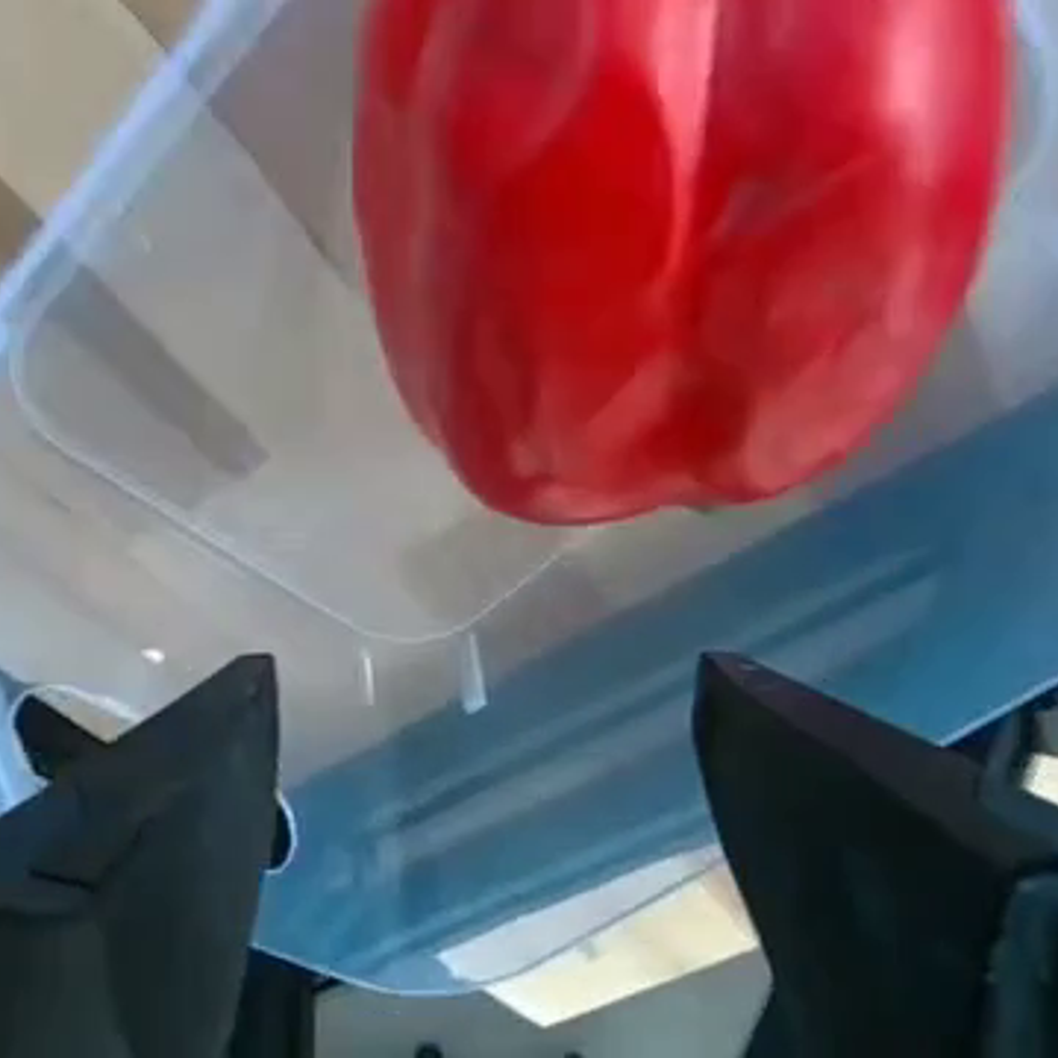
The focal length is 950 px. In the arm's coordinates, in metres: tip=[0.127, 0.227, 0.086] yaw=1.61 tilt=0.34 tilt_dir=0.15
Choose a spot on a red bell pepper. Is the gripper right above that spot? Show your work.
Red bell pepper: pixel (677, 180)
Going straight down, the gripper lands at: (457, 311)
Offset right in the image ≈ 0.016 m
Offset up in the image ≈ 0.050 m
Image right, in the arm's axes = (cos(yaw), sin(yaw)) = (cos(1.61), sin(1.61)) = (-0.039, 0.999)
Image up, in the arm's axes = (-sin(yaw), cos(yaw)) = (-0.999, -0.039)
Move = offset right * image right + offset up * image up = 0.016 * (-0.039, 0.999) + 0.050 * (-0.999, -0.039) = (-0.051, 0.014) m
New position = tip + move = (0.127, 0.227) + (-0.051, 0.014) = (0.076, 0.241) m
Distance to move = sqrt((-0.051)^2 + 0.014^2) = 0.053 m
Lined up (within 0.02 m)? 0.053 >= 0.02, so no
